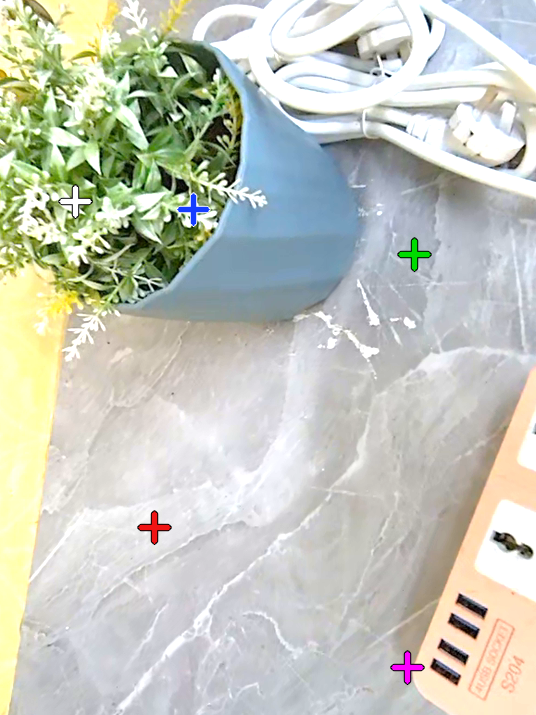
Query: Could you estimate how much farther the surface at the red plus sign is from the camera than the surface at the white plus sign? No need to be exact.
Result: About 7 inches
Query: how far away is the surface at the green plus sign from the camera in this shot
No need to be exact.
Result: About 13 inches
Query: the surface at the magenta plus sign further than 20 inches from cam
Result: No
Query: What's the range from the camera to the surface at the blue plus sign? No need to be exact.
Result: About 10 inches
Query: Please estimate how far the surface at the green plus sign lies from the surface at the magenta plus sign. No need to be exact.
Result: About 8 inches
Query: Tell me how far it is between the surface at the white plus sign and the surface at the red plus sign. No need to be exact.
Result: About 10 inches
